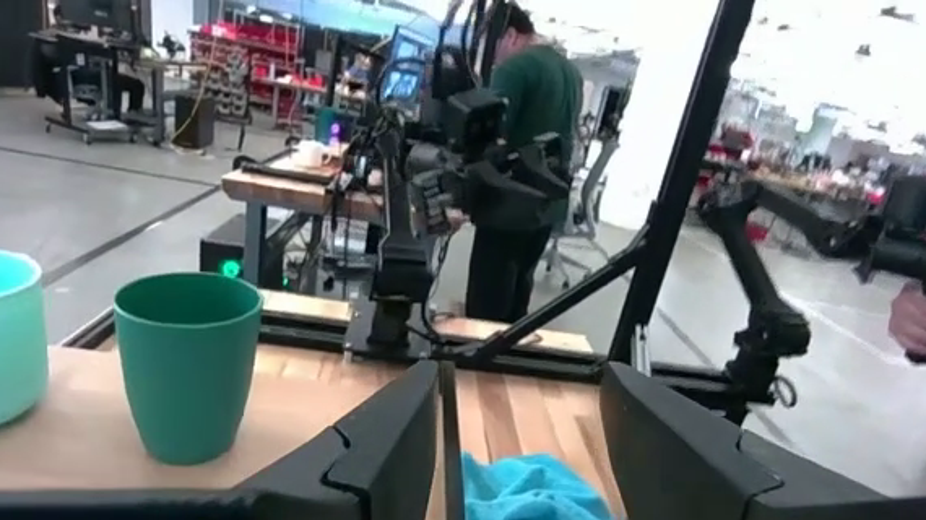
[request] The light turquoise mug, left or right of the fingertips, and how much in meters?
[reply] 0.280 meters left
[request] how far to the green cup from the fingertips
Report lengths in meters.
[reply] about 0.237 meters
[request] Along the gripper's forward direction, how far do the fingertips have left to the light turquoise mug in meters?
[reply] about 0.170 meters
